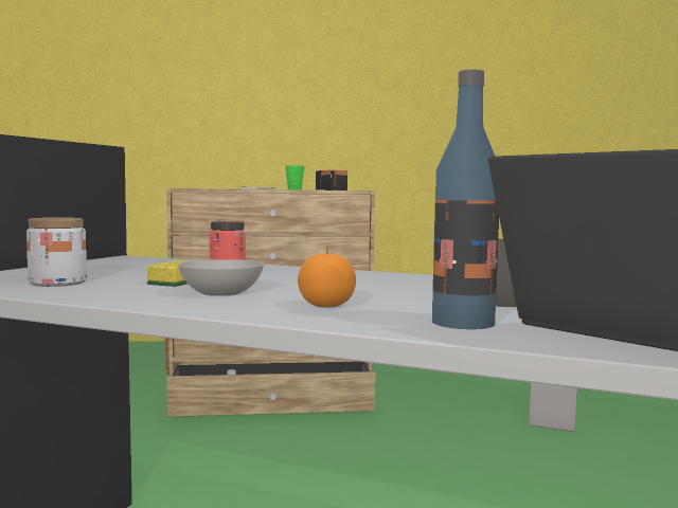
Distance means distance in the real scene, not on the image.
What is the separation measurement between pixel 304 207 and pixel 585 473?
4.162ft

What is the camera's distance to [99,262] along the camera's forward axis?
1.336m

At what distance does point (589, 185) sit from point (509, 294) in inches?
11.17

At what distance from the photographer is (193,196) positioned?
2249 millimetres

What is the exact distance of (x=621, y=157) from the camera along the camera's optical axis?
581 mm

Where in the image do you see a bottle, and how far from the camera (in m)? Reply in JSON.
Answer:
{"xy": [465, 219], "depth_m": 0.712}

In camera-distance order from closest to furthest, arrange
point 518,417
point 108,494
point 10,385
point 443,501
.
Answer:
point 10,385, point 108,494, point 443,501, point 518,417

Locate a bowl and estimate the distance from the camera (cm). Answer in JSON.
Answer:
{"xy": [220, 277], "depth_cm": 89.9}

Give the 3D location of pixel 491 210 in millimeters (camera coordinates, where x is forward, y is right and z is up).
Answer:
(717, 176, 51)

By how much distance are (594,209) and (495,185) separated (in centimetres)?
11.2

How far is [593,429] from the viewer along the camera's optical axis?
211.3 centimetres

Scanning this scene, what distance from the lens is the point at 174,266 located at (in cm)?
102.8

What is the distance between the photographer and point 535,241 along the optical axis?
69.0 centimetres

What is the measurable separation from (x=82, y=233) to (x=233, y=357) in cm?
136.5

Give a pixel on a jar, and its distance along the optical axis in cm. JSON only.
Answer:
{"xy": [56, 252], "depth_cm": 99.2}

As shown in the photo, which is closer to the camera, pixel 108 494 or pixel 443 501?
pixel 108 494

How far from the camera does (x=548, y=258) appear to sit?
2.259 ft

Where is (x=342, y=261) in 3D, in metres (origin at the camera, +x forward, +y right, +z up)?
(0.831, 0.005, -0.011)

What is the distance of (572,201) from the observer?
0.636 meters

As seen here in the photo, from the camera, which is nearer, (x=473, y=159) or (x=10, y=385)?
(x=473, y=159)
